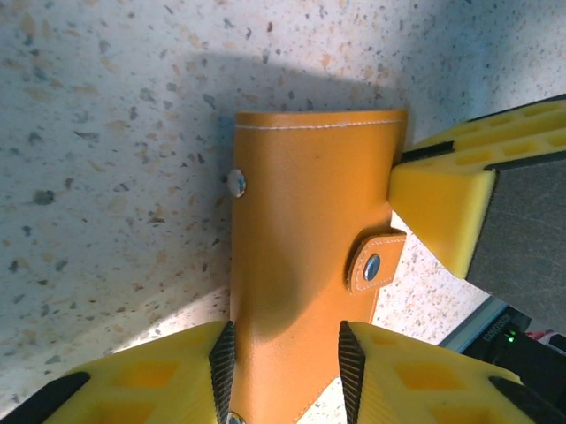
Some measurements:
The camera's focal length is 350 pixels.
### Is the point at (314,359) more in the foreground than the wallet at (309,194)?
No

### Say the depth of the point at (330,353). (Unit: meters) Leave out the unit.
0.122

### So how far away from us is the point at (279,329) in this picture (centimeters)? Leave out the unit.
9.7

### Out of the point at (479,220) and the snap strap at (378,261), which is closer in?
point at (479,220)

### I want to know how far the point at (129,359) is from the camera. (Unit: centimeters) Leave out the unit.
6.8

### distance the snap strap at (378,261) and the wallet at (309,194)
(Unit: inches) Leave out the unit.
1.8

